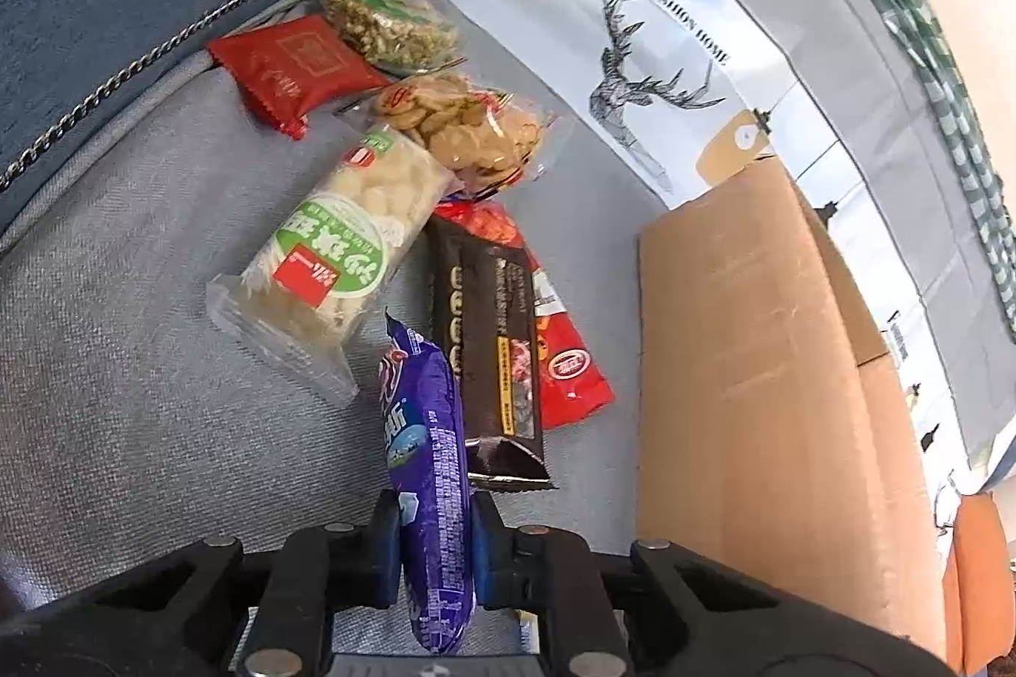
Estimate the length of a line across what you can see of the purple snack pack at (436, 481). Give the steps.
Real size ≈ 2.0 cm
Edge pixels: (391, 486), (468, 478)
Size in the image = √((468 − 391)² + (486 − 478)²) = 77 px
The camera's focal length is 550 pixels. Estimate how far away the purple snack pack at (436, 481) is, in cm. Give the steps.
Distance = focal length × real size / size in the image = 550 × 2.0 / 77 = 14.3 cm
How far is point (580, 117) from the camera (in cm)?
43.7
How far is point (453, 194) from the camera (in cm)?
25.7
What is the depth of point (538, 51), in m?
0.45
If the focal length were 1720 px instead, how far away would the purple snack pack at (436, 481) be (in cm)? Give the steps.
Distance = focal length × real size / size in the image = 1720 × 2.0 / 77 = 44.7 cm
